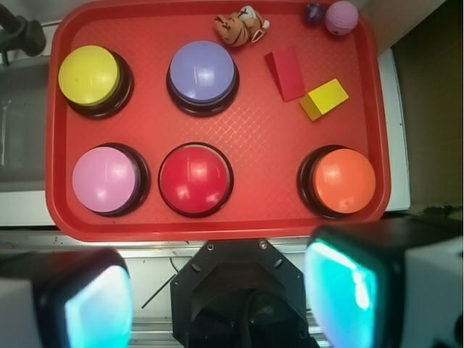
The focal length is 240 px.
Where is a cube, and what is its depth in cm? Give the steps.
Pixel: (324, 98)
Edge pixels: (316, 88), (330, 109)
Size in pixels = √((330 − 316)² + (109 − 88)²) = 25 px
Actual size ≈ 3.0 cm
Depth = focal length × actual size / size in pixels = 240 × 3.0 / 25 = 28.8 cm
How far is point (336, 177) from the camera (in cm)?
25.3
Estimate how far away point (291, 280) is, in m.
0.261
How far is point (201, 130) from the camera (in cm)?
29.2
